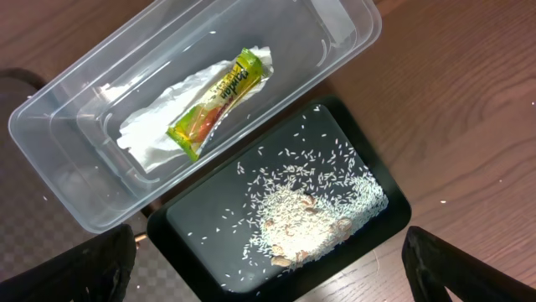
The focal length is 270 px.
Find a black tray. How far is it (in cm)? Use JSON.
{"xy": [207, 260], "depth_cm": 36.0}
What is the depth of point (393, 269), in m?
0.369
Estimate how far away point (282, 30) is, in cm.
32.2
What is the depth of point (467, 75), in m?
0.337
